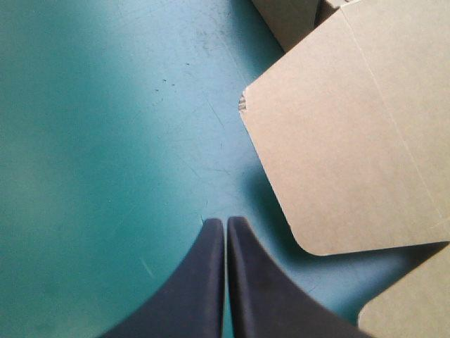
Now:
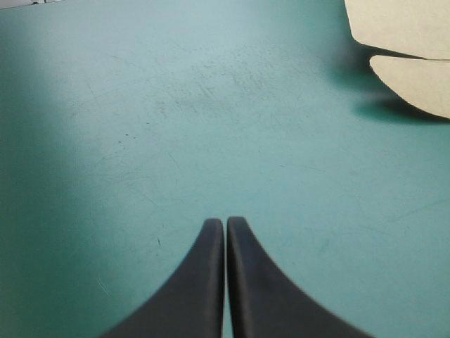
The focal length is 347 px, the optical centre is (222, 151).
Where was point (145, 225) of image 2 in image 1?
[187, 200]
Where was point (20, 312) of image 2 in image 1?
[70, 288]
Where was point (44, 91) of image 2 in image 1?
[68, 13]
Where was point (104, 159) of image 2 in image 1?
[141, 113]
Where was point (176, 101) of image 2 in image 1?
[221, 32]
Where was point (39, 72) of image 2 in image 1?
out of view
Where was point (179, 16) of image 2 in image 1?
out of view
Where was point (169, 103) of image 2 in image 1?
[212, 34]
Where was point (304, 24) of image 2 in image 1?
out of view
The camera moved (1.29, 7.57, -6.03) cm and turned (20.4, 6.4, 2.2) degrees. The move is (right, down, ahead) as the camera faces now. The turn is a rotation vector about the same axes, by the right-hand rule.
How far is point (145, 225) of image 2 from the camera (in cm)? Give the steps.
Same point in image 1: (187, 200)
Lens distortion: small
With the camera's turn undone = (187, 200) rotated by (-20.4, -6.4, -2.2) degrees = (145, 344)
Parallax in y = 344 − 225 = 119 px
Pixels from centre = 344 − 151 = 193 px
Depth = (focal length × move down − pixels from centre × move ahead) ÷ parallax = (347 × 7.57 − 193 × (-6.03)) ÷ 119 = (2626.79 − (-1163.79)) ÷ 119 = 3790.58 ÷ 119 = 31.9 cm
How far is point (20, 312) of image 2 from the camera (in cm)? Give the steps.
Same point in image 1: (70, 288)
Lens distortion: small
With the camera's turn undone = (70, 288) rotated by (-20.4, -6.4, -2.2) degrees = (-18, 490)
Parallax in y = 490 − 312 = 178 px
Pixels from centre = 490 − 151 = 339 px
Depth = (focal length × move down − pixels from centre × move ahead) ÷ parallax = (347 × 7.57 − 339 × (-6.03)) ÷ 178 = (2626.79 − (-2044.17)) ÷ 178 = 4670.96 ÷ 178 = 26.2 cm
